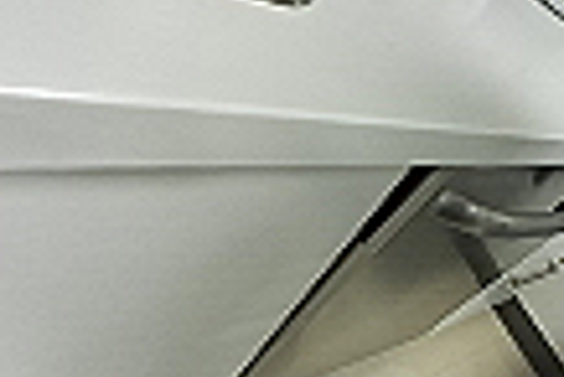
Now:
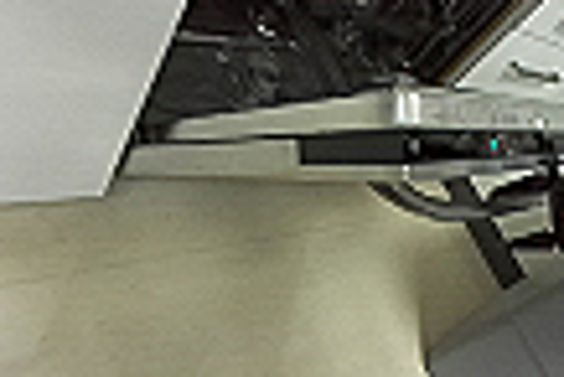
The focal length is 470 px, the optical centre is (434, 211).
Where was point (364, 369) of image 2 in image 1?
out of view
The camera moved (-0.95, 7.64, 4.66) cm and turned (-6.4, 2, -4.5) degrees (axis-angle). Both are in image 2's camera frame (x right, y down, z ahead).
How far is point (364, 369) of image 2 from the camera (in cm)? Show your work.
Match in image 1: out of view, so can't triangulate
Depth by eye ~ 112.9 cm
